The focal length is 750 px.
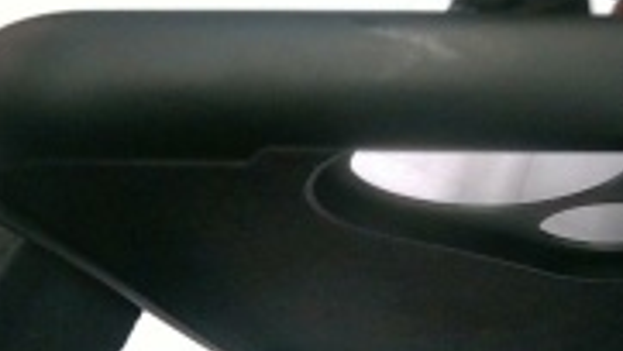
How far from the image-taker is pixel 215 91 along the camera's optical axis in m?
0.055

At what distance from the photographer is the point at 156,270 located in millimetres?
78

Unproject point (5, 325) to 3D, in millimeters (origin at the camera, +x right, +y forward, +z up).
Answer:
(-32, 79, -16)

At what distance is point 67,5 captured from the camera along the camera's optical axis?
1.280 feet

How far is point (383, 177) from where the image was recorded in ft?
1.092

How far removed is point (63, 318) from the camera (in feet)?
0.297

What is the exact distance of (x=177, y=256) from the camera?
7.7cm

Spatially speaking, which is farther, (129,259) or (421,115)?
(129,259)

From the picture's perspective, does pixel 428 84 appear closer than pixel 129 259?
Yes

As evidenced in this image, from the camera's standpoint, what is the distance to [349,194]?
0.245 feet

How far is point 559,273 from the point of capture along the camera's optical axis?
0.253 feet

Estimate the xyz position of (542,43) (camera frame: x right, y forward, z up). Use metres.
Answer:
(0.016, 0.052, 0.009)

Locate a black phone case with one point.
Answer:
[500, 225]

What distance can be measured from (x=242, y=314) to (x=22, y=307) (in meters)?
0.024

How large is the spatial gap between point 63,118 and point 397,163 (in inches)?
11.44
